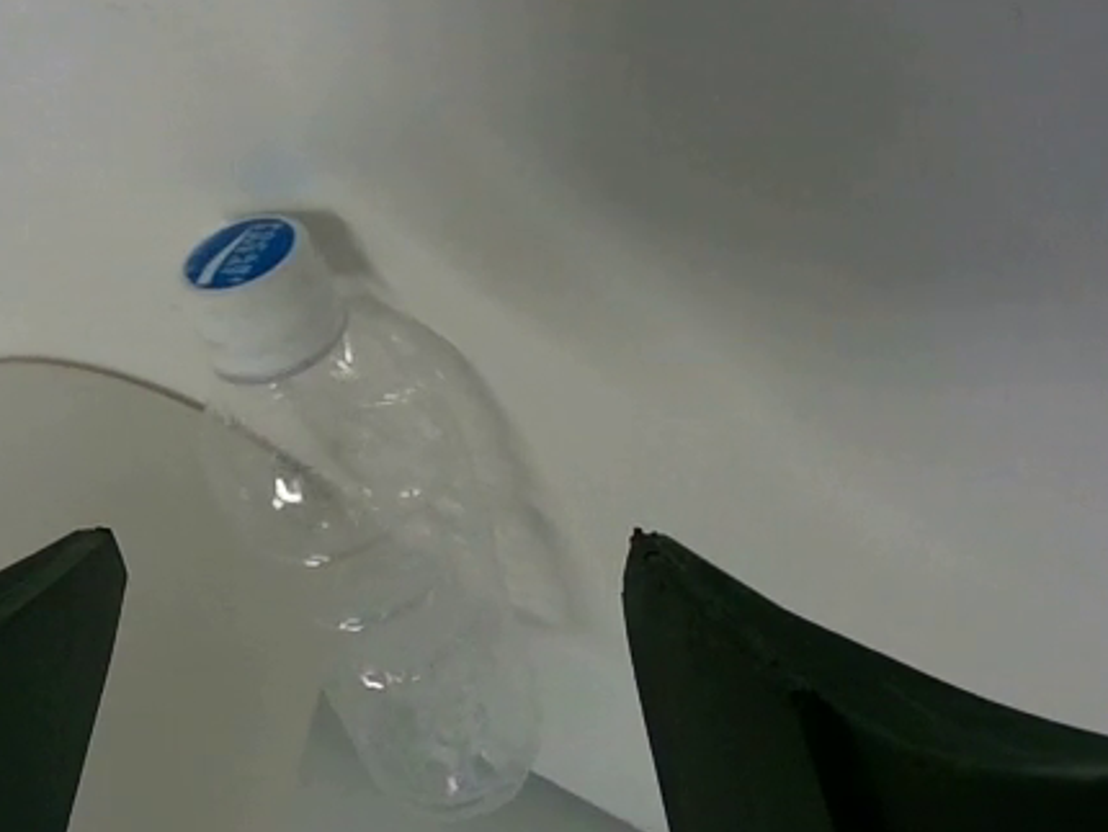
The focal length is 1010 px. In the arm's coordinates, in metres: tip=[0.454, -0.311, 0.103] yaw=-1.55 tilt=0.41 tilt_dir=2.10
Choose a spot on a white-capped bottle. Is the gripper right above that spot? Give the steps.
White-capped bottle: at (338, 464)
Spot straight below the gripper: (525, 168)
Error right in the image ≈ -0.031 m
Error up in the image ≈ -0.088 m
Image right, in the arm's axes = (cos(yaw), sin(yaw)) = (cos(-1.55), sin(-1.55)) = (0.021, -1.000)
Image up, in the arm's axes = (-sin(yaw), cos(yaw)) = (1.000, 0.021)
Move = error right × image right + error up × image up = -0.031 × (0.021, -1.000) + (-0.088) × (1.000, 0.021) = (-0.089, 0.029) m
Goal = tip + move = (0.454, -0.311) + (-0.089, 0.029) = (0.365, -0.282) m
Length of the move = √((-0.089)² + 0.029²) = 0.094 m
Lined up (within 0.02 m)? 0.094 ≥ 0.02, so no
